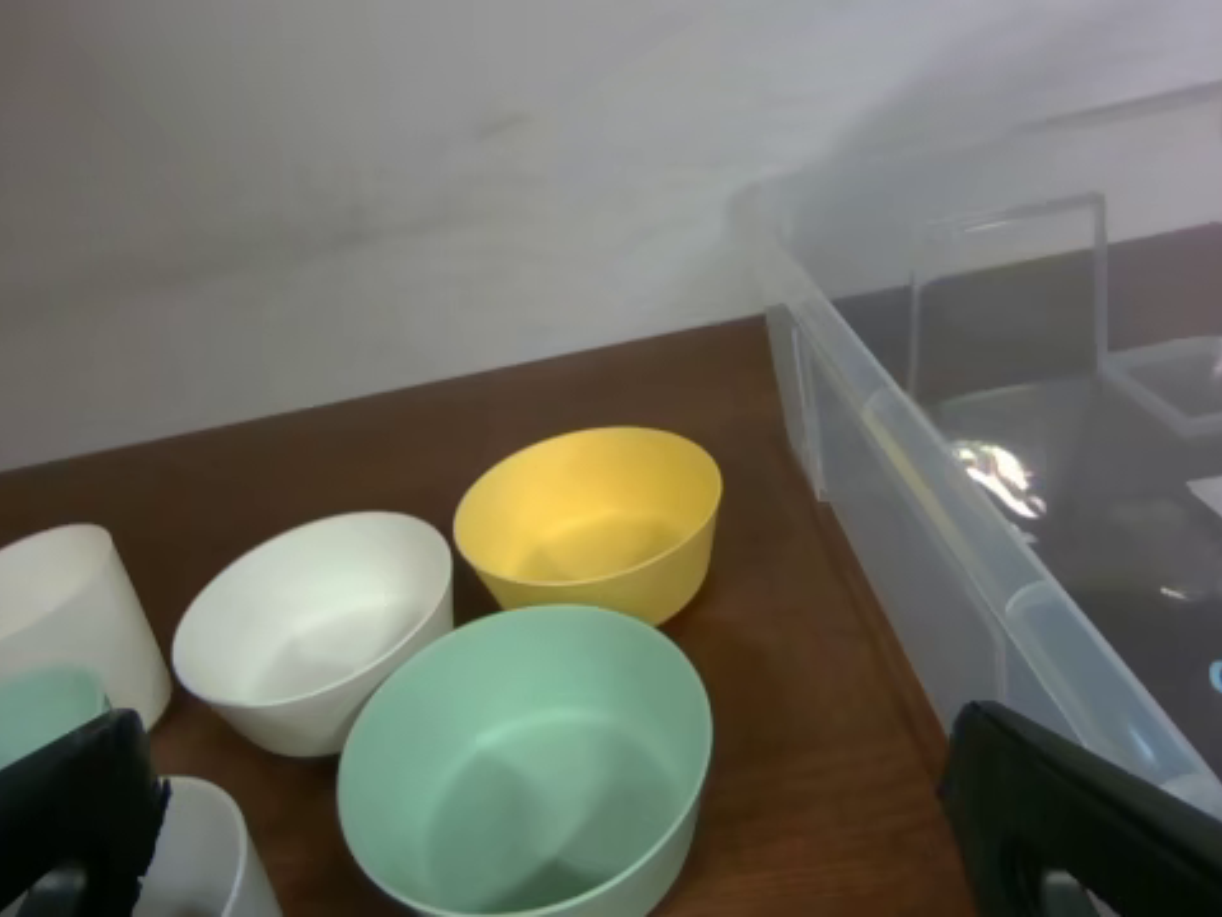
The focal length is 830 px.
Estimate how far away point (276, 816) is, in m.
0.31
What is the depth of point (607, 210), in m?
0.58
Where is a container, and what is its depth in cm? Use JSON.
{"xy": [1070, 291], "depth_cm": 43.3}
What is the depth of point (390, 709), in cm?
28.6
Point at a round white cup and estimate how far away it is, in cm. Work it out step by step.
Location: (322, 610)
Endpoints: (228, 717), (410, 518)
Size in pixels = √((410 − 228)² + (717 − 518)²) = 270 px
Real size ≈ 11.6 cm
Distance = focal length × real size ÷ size in pixels = 830 × 11.6 ÷ 270 = 35.7 cm
